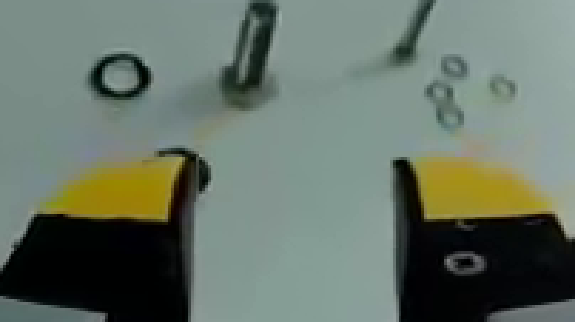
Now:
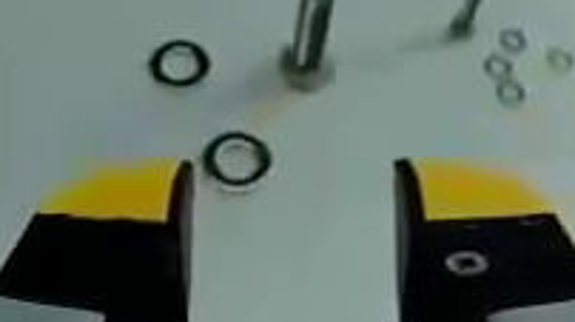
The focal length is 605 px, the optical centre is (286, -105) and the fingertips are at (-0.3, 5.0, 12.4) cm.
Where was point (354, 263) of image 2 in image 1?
[320, 273]
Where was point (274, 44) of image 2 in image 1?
[215, 61]
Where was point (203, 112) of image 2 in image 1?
[144, 126]
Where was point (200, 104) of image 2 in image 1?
[141, 117]
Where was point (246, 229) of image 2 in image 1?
[208, 240]
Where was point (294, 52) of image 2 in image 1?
[235, 70]
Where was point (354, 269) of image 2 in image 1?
[321, 278]
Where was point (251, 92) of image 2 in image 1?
[191, 108]
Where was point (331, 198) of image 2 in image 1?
[282, 212]
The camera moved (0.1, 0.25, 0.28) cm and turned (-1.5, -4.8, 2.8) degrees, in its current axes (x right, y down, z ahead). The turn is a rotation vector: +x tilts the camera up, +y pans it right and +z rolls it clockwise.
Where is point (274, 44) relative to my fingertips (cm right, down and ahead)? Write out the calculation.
Same point in image 1: (215, 61)
Lens distortion: small
With the camera's turn undone = (215, 61) rotated by (1.5, 4.8, -2.8) degrees = (274, 45)
Shift in y = 45 - 44 = 1 px, too small to triangulate
Depth by eye ≈ 36.5 cm
Right of the camera ≈ -0.7 cm
Down from the camera ≈ 9.2 cm
From the fingertips = (right, down, depth) - fingertips = (-0.7, 9.2, 36.5) - (-0.3, 5.0, 12.4) = (-0.4, 4.2, 24.1) cm
Would the fingertips close on that exact spot? no
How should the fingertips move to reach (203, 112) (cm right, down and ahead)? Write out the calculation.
Same point in image 1: (144, 126)
Lens distortion: too large to triangulate
Depth by eye ≈ 31.9 cm
Right of the camera ≈ -4.6 cm
Down from the camera ≈ 12.1 cm
From the fingertips = (right, down, depth) - fingertips = (-4.6, 12.1, 31.9) - (-0.3, 5.0, 12.4) = (-4.3, 7.1, 19.5) cm
Would the fingertips close on that exact spot? no
